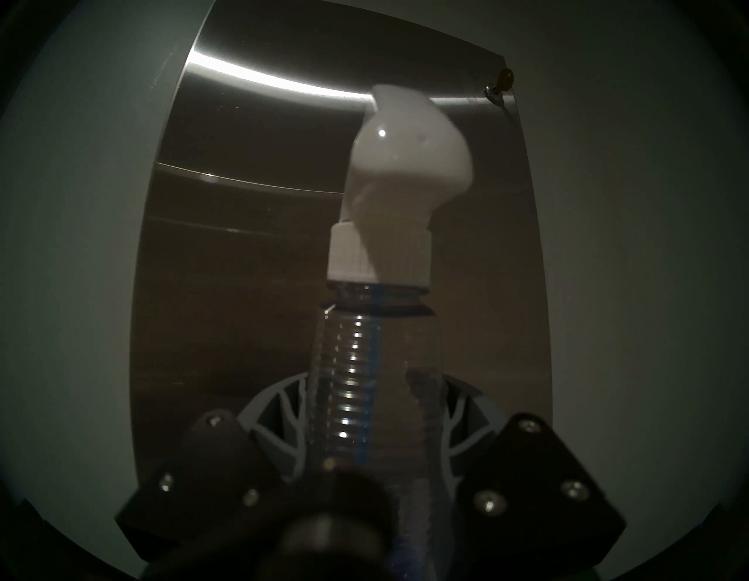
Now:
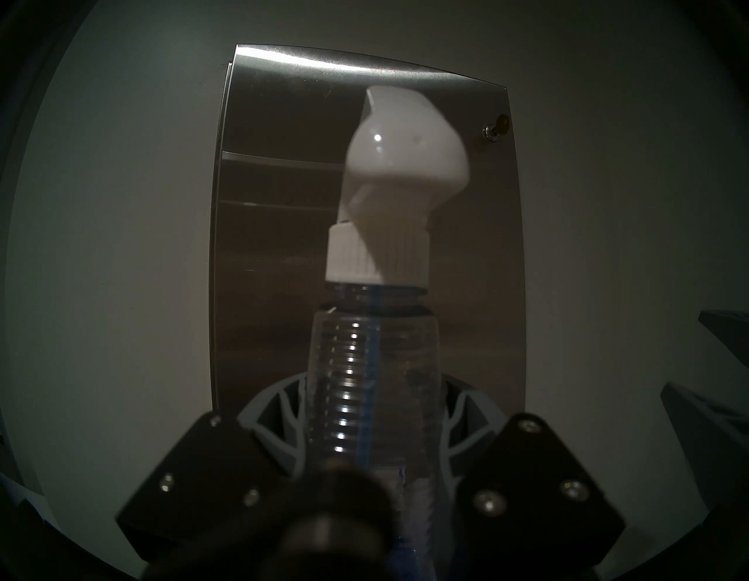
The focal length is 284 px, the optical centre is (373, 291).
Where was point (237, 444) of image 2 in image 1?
on the gripper
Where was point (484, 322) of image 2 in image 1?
[500, 299]
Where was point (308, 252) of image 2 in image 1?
[273, 192]
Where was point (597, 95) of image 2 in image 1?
[588, 90]
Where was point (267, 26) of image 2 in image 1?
out of view
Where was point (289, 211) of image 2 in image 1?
[252, 142]
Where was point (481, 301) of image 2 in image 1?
[495, 272]
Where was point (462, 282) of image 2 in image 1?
[472, 246]
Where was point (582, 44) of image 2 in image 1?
[570, 44]
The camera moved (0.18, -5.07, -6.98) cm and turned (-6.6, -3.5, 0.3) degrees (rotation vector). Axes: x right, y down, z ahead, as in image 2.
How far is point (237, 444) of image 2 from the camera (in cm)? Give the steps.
In image 1: it moves with the camera, so can't triangulate
Estimated depth ≈ 6.9 cm
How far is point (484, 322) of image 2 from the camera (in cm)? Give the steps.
In image 1: (500, 299)
Lens distortion: small
With the camera's turn undone = (500, 299) rotated by (6.6, 3.5, -0.3) degrees = (522, 265)
Shift in y = 265 - 322 = -57 px
Pixels from centre = 265 - 291 = -26 px
Depth = (focal length · move down - pixels from centre · move ahead) / shift = (284 · (-5.07) - (-26) · (-6.98)) / (-57) = (-1439.88 - 181.48) / (-57) = -1621.36 / (-57) = 28.4 cm
